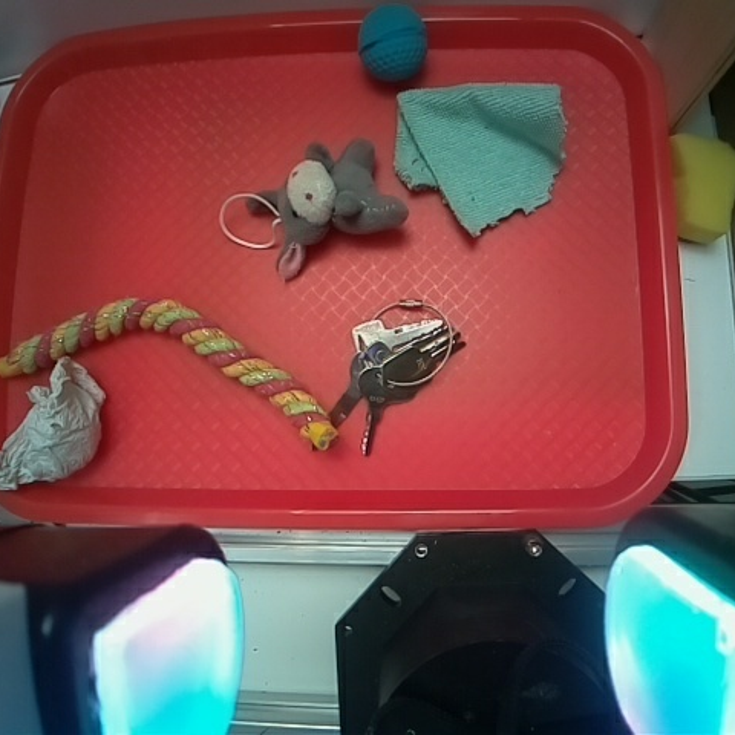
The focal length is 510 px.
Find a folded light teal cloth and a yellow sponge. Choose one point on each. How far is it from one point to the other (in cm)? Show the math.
Folded light teal cloth: at (484, 146), depth ≈ 29.3 cm
Yellow sponge: at (706, 186), depth ≈ 27.9 cm
Offset in the image plane ≈ 12.9 cm
Depth offset = 29.3 - 27.9 = 1.4 cm
Distance = √(offset in the image plane² + depth offset²) = √(12.9² + 1.4²) = 13.0 cm
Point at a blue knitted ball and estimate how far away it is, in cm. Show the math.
Position in the image: (394, 40)
Edge pixels: (359, 43), (427, 43)
Size in the image = 427 - 359 = 68 px
True size ≈ 4.0 cm
Distance from the camera = focal length · true size / size in the image = 510 · 4.0 / 68 = 30.0 cm
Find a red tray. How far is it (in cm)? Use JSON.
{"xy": [616, 308], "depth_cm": 29.2}
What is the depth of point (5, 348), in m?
0.30
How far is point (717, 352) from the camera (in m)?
0.29
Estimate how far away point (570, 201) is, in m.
0.30
